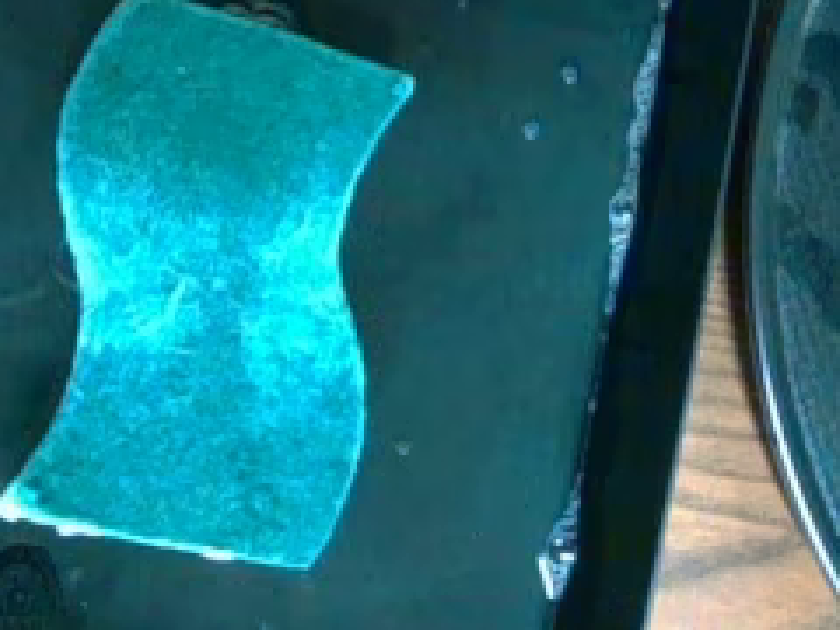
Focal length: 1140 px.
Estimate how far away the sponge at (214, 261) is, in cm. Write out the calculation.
Actual size: about 11.6 cm
Endpoints: (168, 548), (253, 20)
Size in pixels = sqrt((253 - 168)^2 + (548 - 20)^2) = 535 px
Depth = focal length * actual size / size in pixels = 1140 * 11.6 / 535 = 24.7 cm
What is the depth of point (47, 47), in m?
0.263
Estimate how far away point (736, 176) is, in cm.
32.1
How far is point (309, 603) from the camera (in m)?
0.276
